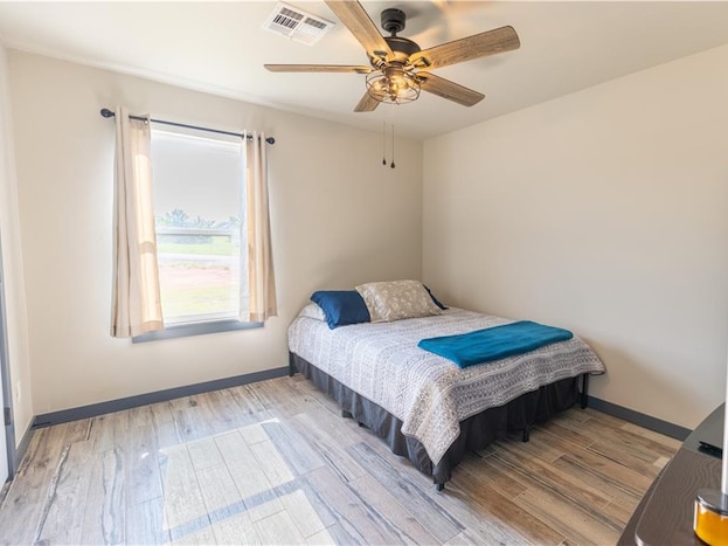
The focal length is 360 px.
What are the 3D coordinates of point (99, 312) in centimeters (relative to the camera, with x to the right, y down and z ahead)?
(-196, 30, 272)

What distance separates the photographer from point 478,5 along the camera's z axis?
6.20ft

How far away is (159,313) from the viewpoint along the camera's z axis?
2.84 m

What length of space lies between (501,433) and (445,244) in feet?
7.69

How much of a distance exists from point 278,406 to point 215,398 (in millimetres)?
590

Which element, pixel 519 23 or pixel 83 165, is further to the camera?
pixel 83 165

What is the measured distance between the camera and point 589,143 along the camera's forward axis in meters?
2.87

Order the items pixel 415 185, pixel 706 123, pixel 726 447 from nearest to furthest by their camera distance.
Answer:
pixel 726 447, pixel 706 123, pixel 415 185

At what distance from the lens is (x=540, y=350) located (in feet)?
8.47

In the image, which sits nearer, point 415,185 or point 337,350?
point 337,350

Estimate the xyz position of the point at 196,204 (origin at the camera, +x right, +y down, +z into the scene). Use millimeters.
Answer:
(-1416, -584, 3101)

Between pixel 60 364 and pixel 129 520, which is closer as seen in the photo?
pixel 129 520

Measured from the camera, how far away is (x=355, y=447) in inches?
94.5

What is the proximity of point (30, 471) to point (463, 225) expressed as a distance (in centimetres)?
390

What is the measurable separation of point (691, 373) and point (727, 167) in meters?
1.33

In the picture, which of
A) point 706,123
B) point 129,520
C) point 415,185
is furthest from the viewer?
point 415,185

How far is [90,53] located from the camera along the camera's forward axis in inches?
96.0

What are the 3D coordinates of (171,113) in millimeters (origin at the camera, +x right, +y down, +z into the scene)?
(-1536, -1266, 2917)

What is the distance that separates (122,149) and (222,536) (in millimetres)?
2547

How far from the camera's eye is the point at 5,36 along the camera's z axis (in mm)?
2234

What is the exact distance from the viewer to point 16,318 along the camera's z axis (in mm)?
2334

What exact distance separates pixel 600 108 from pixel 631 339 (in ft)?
5.82

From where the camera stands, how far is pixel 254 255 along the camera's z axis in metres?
3.22
